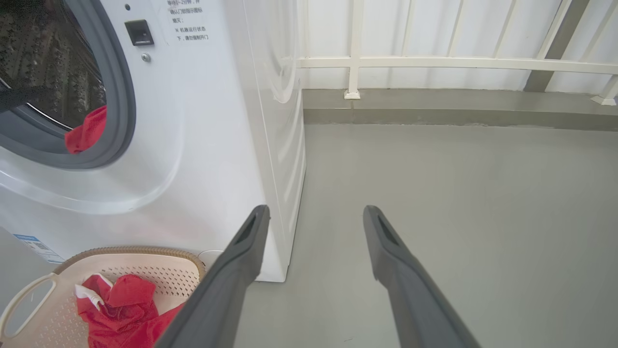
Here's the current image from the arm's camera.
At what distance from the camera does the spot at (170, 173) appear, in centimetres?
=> 32.1
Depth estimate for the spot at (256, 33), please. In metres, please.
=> 0.261
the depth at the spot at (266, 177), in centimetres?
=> 32.8
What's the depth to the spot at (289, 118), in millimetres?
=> 481
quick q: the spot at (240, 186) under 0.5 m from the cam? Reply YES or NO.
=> YES
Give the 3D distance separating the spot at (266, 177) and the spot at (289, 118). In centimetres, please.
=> 20.2
